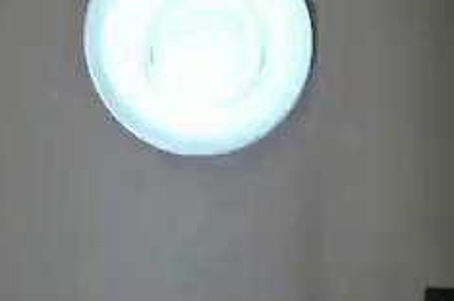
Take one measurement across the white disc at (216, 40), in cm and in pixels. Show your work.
Real span ~ 18.7 cm
Opposite edges: (85, 40), (312, 40)
Span in pixels = 312 - 85 = 227 px
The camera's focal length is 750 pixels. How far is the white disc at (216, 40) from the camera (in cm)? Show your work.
Distance from the camera = focal length * real span / span in pixels = 750 * 18.7 / 227 = 61.8 cm
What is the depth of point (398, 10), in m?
0.613
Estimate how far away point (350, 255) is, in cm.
62.6
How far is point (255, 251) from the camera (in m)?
0.633
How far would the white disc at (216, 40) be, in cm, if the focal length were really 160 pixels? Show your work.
Distance from the camera = focal length * real span / span in pixels = 160 * 18.7 / 227 = 13.2 cm
